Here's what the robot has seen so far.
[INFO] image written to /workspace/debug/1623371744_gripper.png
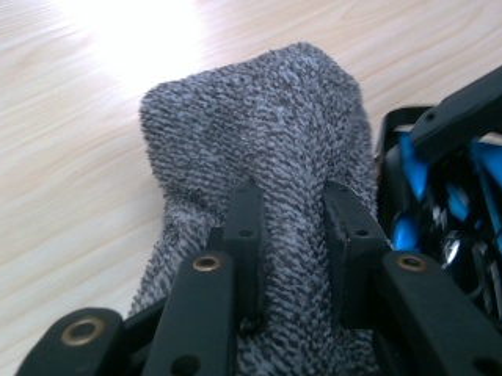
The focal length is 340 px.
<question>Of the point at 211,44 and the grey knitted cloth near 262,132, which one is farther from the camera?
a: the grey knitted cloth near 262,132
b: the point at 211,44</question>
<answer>b</answer>
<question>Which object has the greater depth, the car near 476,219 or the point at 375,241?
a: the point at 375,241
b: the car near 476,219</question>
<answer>b</answer>
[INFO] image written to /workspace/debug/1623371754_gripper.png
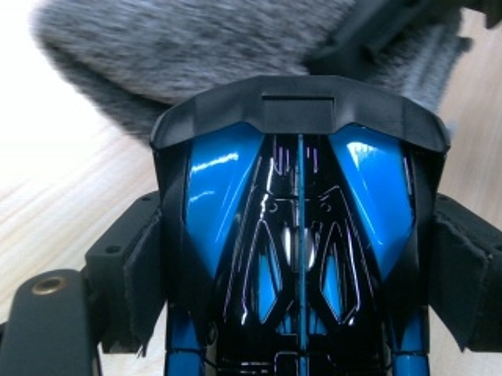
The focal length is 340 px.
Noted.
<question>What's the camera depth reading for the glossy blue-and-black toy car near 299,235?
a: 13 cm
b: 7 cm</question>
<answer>b</answer>
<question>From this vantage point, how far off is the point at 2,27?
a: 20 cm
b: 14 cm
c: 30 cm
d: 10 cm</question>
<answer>c</answer>
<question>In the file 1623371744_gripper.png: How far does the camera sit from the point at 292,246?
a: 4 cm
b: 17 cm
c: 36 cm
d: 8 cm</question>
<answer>d</answer>
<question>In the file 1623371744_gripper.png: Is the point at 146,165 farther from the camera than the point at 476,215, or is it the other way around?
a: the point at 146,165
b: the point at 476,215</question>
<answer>a</answer>
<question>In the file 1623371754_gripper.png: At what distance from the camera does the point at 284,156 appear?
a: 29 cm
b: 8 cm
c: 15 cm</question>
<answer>b</answer>
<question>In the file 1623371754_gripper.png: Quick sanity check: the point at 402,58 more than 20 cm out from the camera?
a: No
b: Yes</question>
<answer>a</answer>
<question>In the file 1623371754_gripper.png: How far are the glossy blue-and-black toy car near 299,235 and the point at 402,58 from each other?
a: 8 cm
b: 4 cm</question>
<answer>a</answer>
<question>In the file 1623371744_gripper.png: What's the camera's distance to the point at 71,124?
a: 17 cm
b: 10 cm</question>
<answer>a</answer>
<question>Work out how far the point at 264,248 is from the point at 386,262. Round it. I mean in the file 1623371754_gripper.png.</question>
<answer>3 cm</answer>
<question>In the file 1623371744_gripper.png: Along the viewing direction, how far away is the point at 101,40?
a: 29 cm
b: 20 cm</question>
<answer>b</answer>
